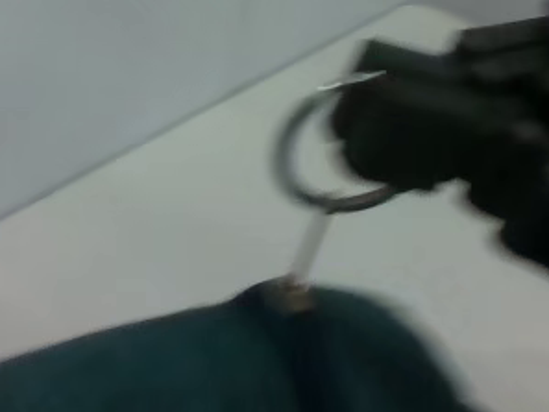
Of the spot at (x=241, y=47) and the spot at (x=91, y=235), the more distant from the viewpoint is the spot at (x=241, y=47).
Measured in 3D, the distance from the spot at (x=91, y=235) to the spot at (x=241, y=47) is 6.1 inches.
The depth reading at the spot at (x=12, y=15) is 17.0 inches.
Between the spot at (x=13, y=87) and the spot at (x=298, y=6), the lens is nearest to the spot at (x=13, y=87).
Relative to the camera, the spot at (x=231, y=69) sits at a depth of 24.1 inches.
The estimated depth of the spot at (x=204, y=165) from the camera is 22.5 inches.
